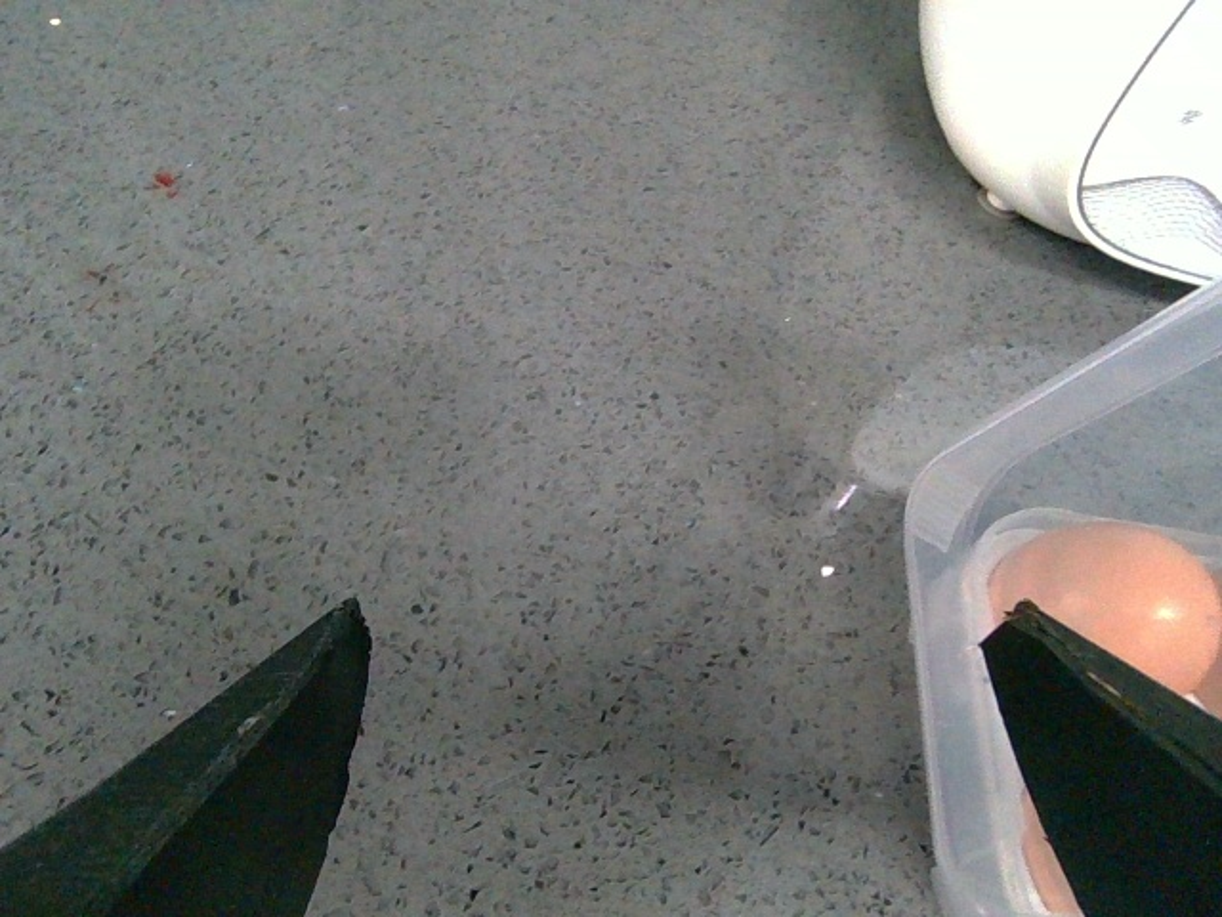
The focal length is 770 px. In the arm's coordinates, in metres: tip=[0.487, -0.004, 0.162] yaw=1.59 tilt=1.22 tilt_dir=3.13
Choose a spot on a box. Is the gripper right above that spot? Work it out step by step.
Box: pixel (1117, 440)
Where the gripper would land: (608, 820)
Error right in the picture ≈ 0.168 m
Error up in the picture ≈ 0.121 m
Picture right, in the arm's axes = (cos(yaw), sin(yaw)) = (cos(1.59), sin(1.59)) = (-0.019, 1.000)
Picture up, in the arm's axes = (-sin(yaw), cos(yaw)) = (-1.000, -0.019)
Move = error right × picture right + error up × picture up = 0.168 × (-0.019, 1.000) + 0.121 × (-1.000, -0.019) = (-0.124, 0.166) m
Goal = tip + move = (0.487, -0.004) + (-0.124, 0.166) = (0.363, 0.162) m
Length of the move = √((-0.124)² + 0.166²) = 0.207 m
Lined up (within 0.02 m)? 0.207 ≥ 0.02, so no
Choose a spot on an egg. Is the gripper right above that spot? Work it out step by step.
Egg: pixel (1121, 583)
Where the gripper would land: (608, 820)
Error right in the picture ≈ 0.095 m
Error up in the picture ≈ 0.029 m
Picture right, in the arm's axes = (cos(yaw), sin(yaw)) = (cos(1.59), sin(1.59)) = (-0.019, 1.000)
Picture up, in the arm's axes = (-sin(yaw), cos(yaw)) = (-1.000, -0.019)
Move = error right × picture right + error up × picture up = 0.095 × (-0.019, 1.000) + 0.029 × (-1.000, -0.019) = (-0.031, 0.094) m
Goal = tip + move = (0.487, -0.004) + (-0.031, 0.094) = (0.456, 0.090) m
Length of the move = √((-0.031)² + 0.094²) = 0.099 m
Lined up (within 0.02 m)? 0.099 ≥ 0.02, so no
